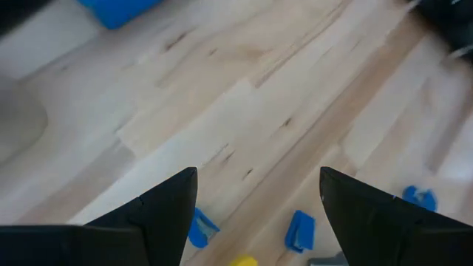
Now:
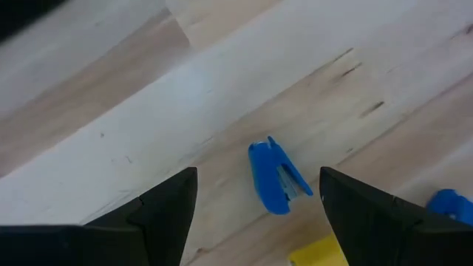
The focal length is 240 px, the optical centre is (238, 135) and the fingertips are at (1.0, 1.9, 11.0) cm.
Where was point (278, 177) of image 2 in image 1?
[198, 226]
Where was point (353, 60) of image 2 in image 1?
[230, 149]
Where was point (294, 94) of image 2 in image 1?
[201, 174]
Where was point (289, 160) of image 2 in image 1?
[203, 215]
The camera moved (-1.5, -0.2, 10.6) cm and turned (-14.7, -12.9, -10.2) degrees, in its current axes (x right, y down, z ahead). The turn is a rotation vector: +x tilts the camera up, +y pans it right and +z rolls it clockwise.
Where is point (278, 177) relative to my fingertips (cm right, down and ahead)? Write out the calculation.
Match in image 1: (198, 226)
Lens distortion: small
Corrected for the turn = (198, 226) rotated by (14.7, 12.9, 10.2) degrees = (244, 157)
Shift in x = 244 - 278 = -34 px
Pixels from centre = 244 - 238 = 6 px
Depth = (focal length × move right - pixels from centre × move ahead) / shift = (240 × (-1.5) - 6 × 10.6) / (-34) = (-360 - 63.6) / (-34) = -423.6 / (-34) = 12.5 cm
Right of the camera = (x - centre x) × depth / focal length = (278 - 238) × 12.5 / 240 = 2.1 cm
Down from the camera = (y - centre y) × depth / focal length = (177 - 135) × 12.5 / 240 = 2.2 cm
Offset = (right, down, depth) - fingertips = (2.1, 2.2, 12.5) - (1.0, 1.9, 11.0) = (1.1, 0.3, 1.5) cm
Would closing now pinch that exact spot? maybe
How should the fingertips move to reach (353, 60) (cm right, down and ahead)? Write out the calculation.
Match in image 1: (230, 149)
Lens distortion: small
Corrected for the turn = (230, 149) rotated by (14.7, 12.9, 10.2) degrees = (288, 90)
Shift in x = 288 - 353 = -65 px
Pixels from centre = 288 - 238 = 50 px
Depth = (focal length × move right - pixels from centre × move ahead) / shift = (240 × (-1.5) - 50 × 10.6) / (-65) = (-360 - 530) / (-65) = -890 / (-65) = 13.7 cm
Right of the camera = (x - centre x) × depth / focal length = (353 - 238) × 13.7 / 240 = 6.6 cm
Down from the camera = (y - centre y) × depth / focal length = (60 - 135) × 13.7 / 240 = -4.3 cm
Offset = (right, down, depth) - fingertips = (6.6, -4.3, 13.7) - (1.0, 1.9, 11.0) = (5.6, -6.2, 2.7) cm
Would closing now pinch that exact spot? no
